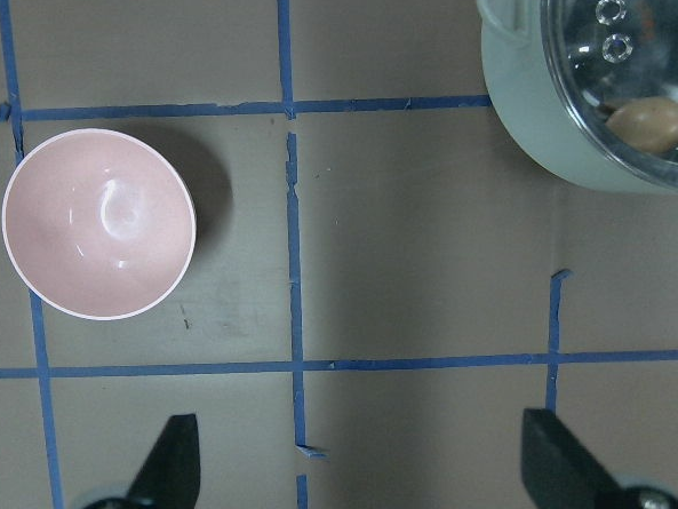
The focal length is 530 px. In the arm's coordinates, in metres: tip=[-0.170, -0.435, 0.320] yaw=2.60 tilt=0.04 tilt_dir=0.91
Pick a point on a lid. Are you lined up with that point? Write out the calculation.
Lid: pixel (607, 10)
Going straight down, the gripper lands at: (330, 247)
Gap right in the image ~ 0.213 m
Gap up in the image ~ 0.191 m
Image right, in the arm's axes = (cos(yaw), sin(yaw)) = (cos(2.60), sin(2.60)) = (-0.857, 0.516)
Image up, in the arm's axes = (-sin(yaw), cos(yaw)) = (-0.516, -0.857)
Move = gap right * image right + gap up * image up = 0.213 * (-0.857, 0.516) + 0.191 * (-0.516, -0.857) = (-0.281, -0.054) m
Target = tip + move = (-0.170, -0.435) + (-0.281, -0.054) = (-0.451, -0.489) m
Length of the move = sqrt((-0.281)**2 + (-0.054)**2) = 0.286 m
Lined up (within 0.02 m)? 0.286 >= 0.02, so no
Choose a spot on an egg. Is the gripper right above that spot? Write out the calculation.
Egg: pixel (646, 122)
Going straight down, the gripper lands at: (330, 247)
Gap right in the image ~ 0.230 m
Gap up in the image ~ 0.105 m
Image right, in the arm's axes = (cos(yaw), sin(yaw)) = (cos(2.60), sin(2.60)) = (-0.857, 0.516)
Image up, in the arm's axes = (-sin(yaw), cos(yaw)) = (-0.516, -0.857)
Move = gap right * image right + gap up * image up = 0.230 * (-0.857, 0.516) + 0.105 * (-0.516, -0.857) = (-0.251, 0.029) m
Target = tip + move = (-0.170, -0.435) + (-0.251, 0.029) = (-0.421, -0.406) m
Length of the move = sqrt((-0.251)**2 + 0.029**2) = 0.253 m
Lined up (within 0.02 m)? 0.253 >= 0.02, so no
